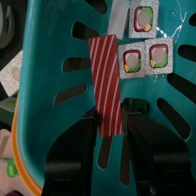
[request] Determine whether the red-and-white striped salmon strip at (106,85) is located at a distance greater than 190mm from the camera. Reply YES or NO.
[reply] NO
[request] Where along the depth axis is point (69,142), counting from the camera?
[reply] Point (69,142) sits about 83mm away.
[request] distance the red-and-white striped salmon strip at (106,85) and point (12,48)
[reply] About 219mm.
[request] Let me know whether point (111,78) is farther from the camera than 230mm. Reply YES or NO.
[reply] NO
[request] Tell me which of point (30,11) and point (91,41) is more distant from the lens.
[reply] The farther one is point (91,41).
